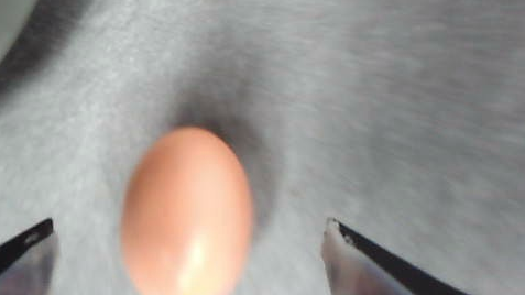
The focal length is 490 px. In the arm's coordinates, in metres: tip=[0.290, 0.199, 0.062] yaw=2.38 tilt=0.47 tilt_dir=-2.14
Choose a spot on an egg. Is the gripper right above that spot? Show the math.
Egg: at (187, 221)
Where the gripper would land: (196, 225)
Gap right in the image ≈ -0.003 m
Gap up in the image ≈ 0.001 m
Image right, in the arm's axes = (cos(yaw), sin(yaw)) = (cos(2.38), sin(2.38)) = (-0.724, 0.690)
Image up, in the arm's axes = (-sin(yaw), cos(yaw)) = (-0.690, -0.724)
Move = gap right × image right + gap up × image up = -0.003 × (-0.724, 0.690) + 0.001 × (-0.690, -0.724) = (0.001, -0.003) m
Target = tip + move = (0.290, 0.199) + (0.001, -0.003) = (0.291, 0.196) m
Length of the move = √(0.001² + (-0.003)²) = 0.003 m
Lined up (within 0.02 m)? 0.003 < 0.02, so yes
